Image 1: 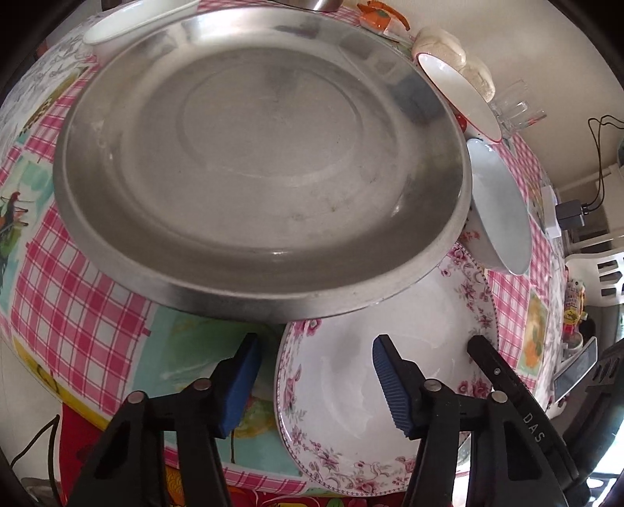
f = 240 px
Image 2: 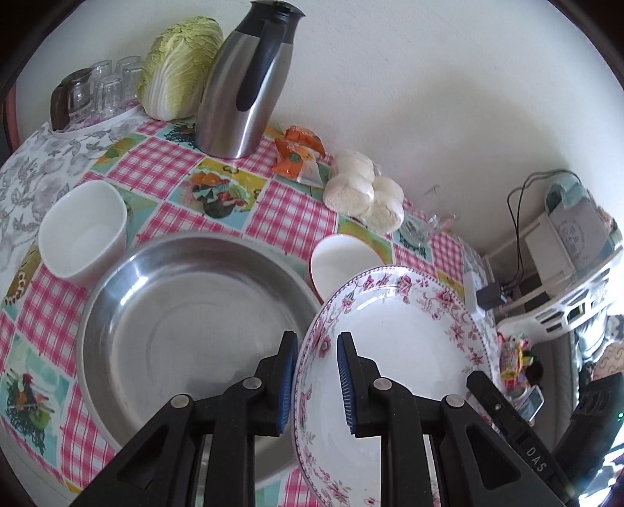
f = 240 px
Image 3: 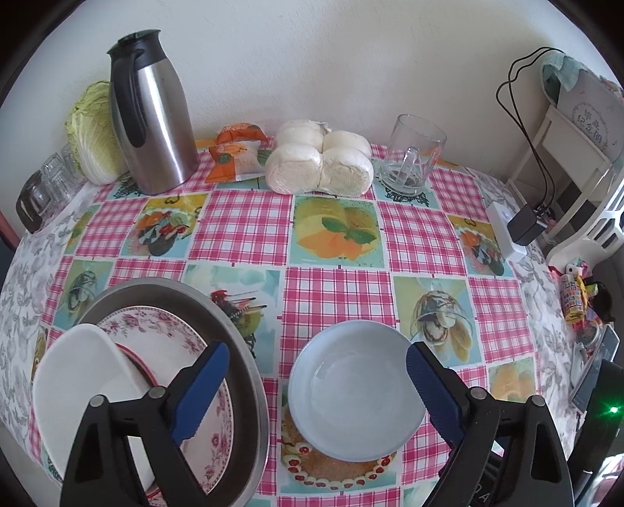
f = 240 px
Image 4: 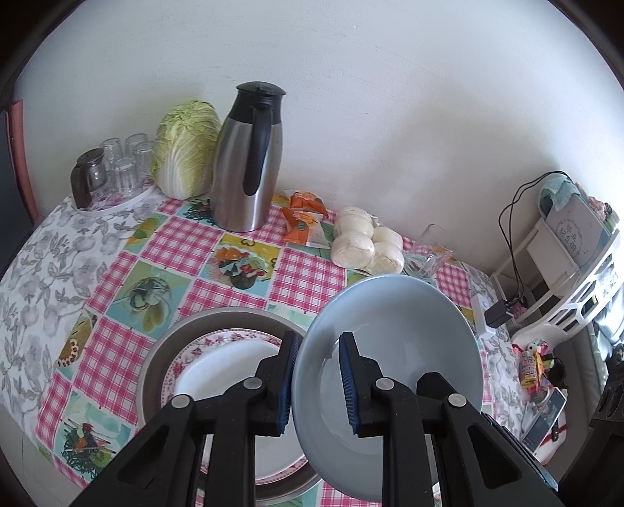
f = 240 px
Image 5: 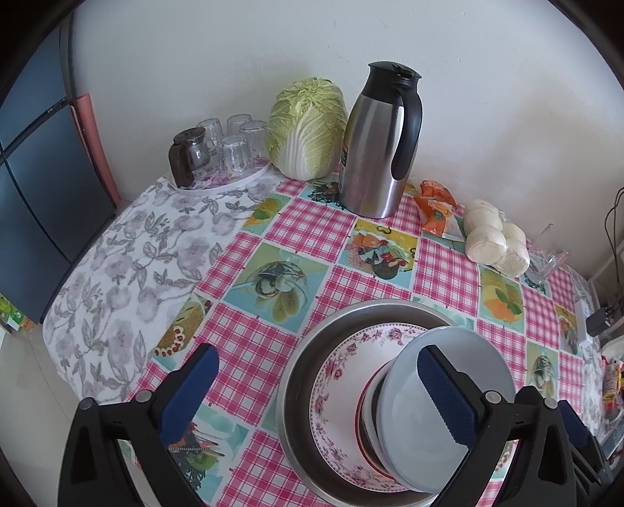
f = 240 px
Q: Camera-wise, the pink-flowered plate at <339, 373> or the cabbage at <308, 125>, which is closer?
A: the pink-flowered plate
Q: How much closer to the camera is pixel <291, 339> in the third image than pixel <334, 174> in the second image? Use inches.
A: 5.9 inches
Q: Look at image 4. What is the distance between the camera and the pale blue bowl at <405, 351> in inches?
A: 5.6 inches
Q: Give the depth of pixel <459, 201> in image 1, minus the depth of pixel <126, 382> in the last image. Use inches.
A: -5.1 inches
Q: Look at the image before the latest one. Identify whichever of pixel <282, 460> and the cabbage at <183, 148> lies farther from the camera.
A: the cabbage at <183, 148>
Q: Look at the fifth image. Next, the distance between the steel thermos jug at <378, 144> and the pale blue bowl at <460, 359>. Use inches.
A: 12.2 inches
